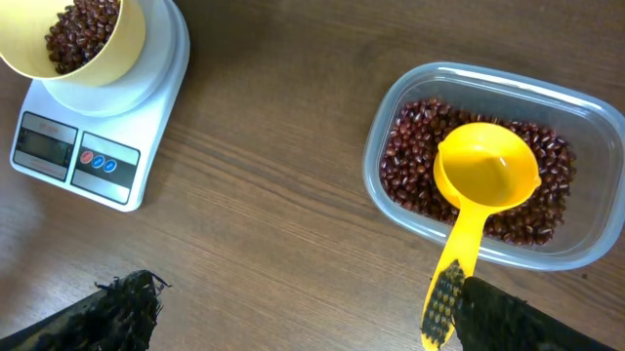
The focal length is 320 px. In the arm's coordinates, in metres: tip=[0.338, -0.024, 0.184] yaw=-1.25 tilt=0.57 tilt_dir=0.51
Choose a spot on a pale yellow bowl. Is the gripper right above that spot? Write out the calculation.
Pale yellow bowl: at (29, 18)
Spot straight below the gripper: (335, 242)
Gap right in the image ≈ -0.272 m
Gap up in the image ≈ 0.198 m
Image right, in the arm's axes = (cos(yaw), sin(yaw)) = (cos(-1.25), sin(-1.25)) = (0.315, -0.949)
Image up, in the arm's axes = (-sin(yaw), cos(yaw)) = (0.949, 0.315)
Move = gap right × image right + gap up × image up = -0.272 × (0.315, -0.949) + 0.198 × (0.949, 0.315) = (0.102, 0.320) m
New position = tip + move = (0.338, -0.024) + (0.102, 0.320) = (0.440, 0.296) m
Length of the move = √(0.102² + 0.320²) = 0.336 m
Lined up (within 0.02 m)? 0.336 ≥ 0.02, so no
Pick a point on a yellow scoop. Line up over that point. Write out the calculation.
Yellow scoop: at (486, 178)
Spot straight below the gripper: (335, 242)
Gap right in the image ≈ 0.113 m
Gap up in the image ≈ 0.051 m
Image right, in the arm's axes = (cos(yaw), sin(yaw)) = (cos(-1.25), sin(-1.25)) = (0.315, -0.949)
Image up, in the arm's axes = (-sin(yaw), cos(yaw)) = (0.949, 0.315)
Move = gap right × image right + gap up × image up = 0.113 × (0.315, -0.949) + 0.051 × (0.949, 0.315) = (0.084, -0.091) m
New position = tip + move = (0.338, -0.024) + (0.084, -0.091) = (0.422, -0.115) m
Length of the move = √(0.084² + (-0.091)²) = 0.124 m
Lined up already (within 0.02 m)? 0.124 ≥ 0.02, so no
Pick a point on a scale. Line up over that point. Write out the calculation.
Scale: at (90, 131)
Spot straight below the gripper: (335, 242)
Gap right in the image ≈ -0.239 m
Gap up in the image ≈ 0.103 m
Image right, in the arm's axes = (cos(yaw), sin(yaw)) = (cos(-1.25), sin(-1.25)) = (0.315, -0.949)
Image up, in the arm's axes = (-sin(yaw), cos(yaw)) = (0.949, 0.315)
Move = gap right × image right + gap up × image up = -0.239 × (0.315, -0.949) + 0.103 × (0.949, 0.315) = (0.022, 0.259) m
New position = tip + move = (0.338, -0.024) + (0.022, 0.259) = (0.360, 0.235) m
Length of the move = √(0.022² + 0.259²) = 0.260 m
Lined up already (within 0.02 m)? 0.260 ≥ 0.02, so no
